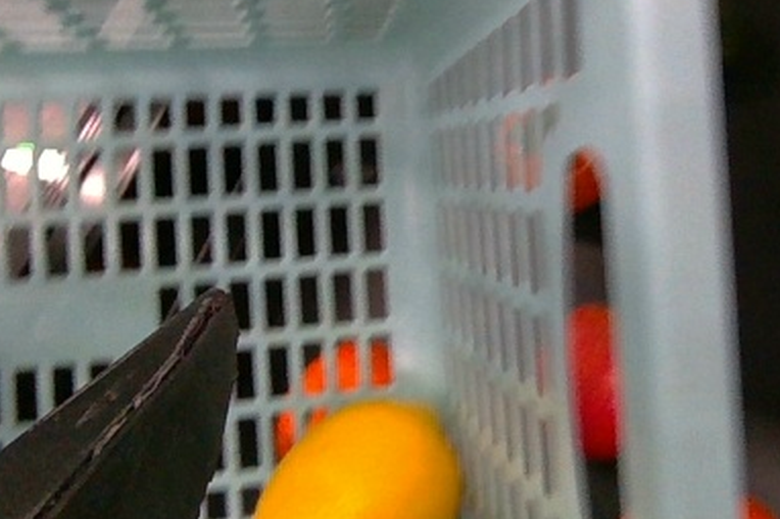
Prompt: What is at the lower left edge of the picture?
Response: It is a dark, pointed, scuffed piece that looks like a gripper finger.

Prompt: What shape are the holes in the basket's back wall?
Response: They are small upright rectangles.

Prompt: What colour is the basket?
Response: The basket is a pale bluish-green.

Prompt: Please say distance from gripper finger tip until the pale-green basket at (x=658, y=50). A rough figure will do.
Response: Looks like 3 inches.

